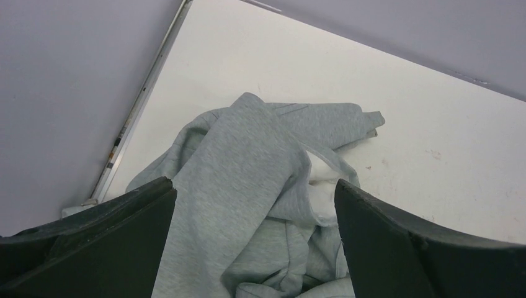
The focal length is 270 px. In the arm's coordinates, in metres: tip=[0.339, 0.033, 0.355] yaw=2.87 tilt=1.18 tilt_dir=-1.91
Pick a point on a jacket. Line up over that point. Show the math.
Jacket: pixel (248, 168)
Where the gripper would land: (233, 211)
Offset right in the picture ~ 0.020 m
Offset up in the picture ~ 0.059 m
Picture right, in the arm's axes = (cos(yaw), sin(yaw)) = (cos(2.87), sin(2.87)) = (-0.963, 0.268)
Picture up, in the arm's axes = (-sin(yaw), cos(yaw)) = (-0.268, -0.963)
Move = offset right * picture right + offset up * picture up = 0.020 * (-0.963, 0.268) + 0.059 * (-0.268, -0.963) = (-0.035, -0.051) m
Target = tip + move = (0.339, 0.033) + (-0.035, -0.051) = (0.304, -0.018) m
Length of the move = sqrt((-0.035)**2 + (-0.051)**2) = 0.062 m
Lined up before moving (within 0.02 m)? 0.062 >= 0.02, so no
